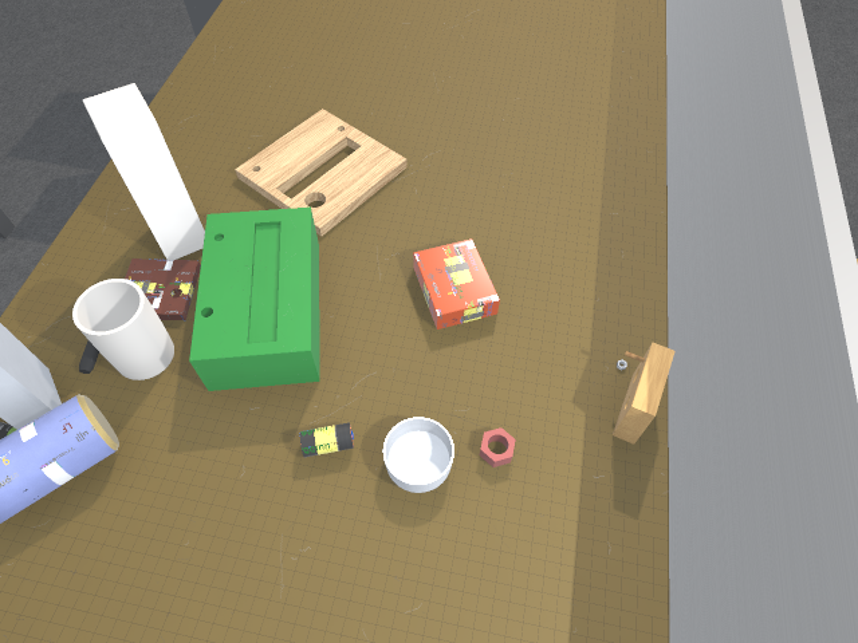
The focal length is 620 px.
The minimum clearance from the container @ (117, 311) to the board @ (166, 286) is 15 mm.
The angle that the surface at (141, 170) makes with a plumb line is 0 deg.
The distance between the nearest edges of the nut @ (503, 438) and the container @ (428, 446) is 27 mm.
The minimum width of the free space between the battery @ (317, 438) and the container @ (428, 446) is 32 mm.
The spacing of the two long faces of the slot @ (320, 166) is 29 mm.
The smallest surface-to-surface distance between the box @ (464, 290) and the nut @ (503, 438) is 140 mm.
